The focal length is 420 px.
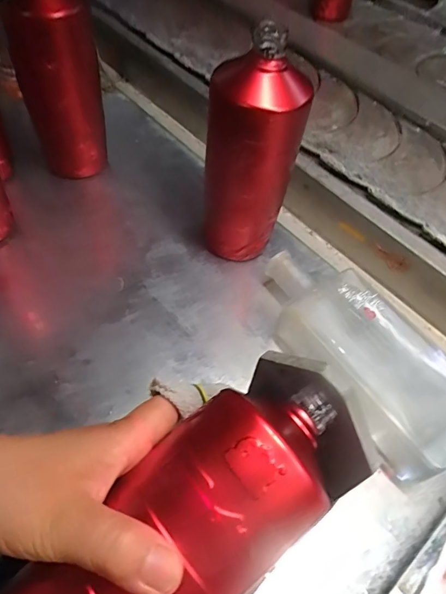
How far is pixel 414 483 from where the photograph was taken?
32.1 centimetres

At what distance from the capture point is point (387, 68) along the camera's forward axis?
71.3 cm

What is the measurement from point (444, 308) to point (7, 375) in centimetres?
40.9

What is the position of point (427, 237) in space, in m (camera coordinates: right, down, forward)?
(0.220, -0.063, 0.448)

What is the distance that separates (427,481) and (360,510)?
5.6cm

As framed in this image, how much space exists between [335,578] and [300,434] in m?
0.14

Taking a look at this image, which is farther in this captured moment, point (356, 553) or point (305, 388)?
point (356, 553)

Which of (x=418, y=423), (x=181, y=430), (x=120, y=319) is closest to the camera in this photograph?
(x=181, y=430)

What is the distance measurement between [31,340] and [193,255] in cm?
17.2

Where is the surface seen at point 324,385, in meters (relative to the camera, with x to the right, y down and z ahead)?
(0.058, 0.050, 0.240)

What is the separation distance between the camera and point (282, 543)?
20.3cm

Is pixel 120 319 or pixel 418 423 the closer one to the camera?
pixel 418 423

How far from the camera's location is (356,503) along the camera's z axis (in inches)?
12.60

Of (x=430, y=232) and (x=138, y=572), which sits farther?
(x=430, y=232)

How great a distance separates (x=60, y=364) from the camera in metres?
0.34

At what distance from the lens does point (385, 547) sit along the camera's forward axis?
310 millimetres

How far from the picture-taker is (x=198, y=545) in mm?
190

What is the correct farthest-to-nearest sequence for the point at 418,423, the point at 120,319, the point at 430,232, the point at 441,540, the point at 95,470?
the point at 430,232 → the point at 120,319 → the point at 418,423 → the point at 441,540 → the point at 95,470

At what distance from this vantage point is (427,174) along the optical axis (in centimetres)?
53.7

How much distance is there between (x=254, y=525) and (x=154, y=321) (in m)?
0.22

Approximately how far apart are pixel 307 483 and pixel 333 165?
0.38 m

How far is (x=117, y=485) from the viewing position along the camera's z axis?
0.20 metres

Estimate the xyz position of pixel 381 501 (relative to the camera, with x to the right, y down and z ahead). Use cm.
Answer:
(12.1, 15.7, 32.0)
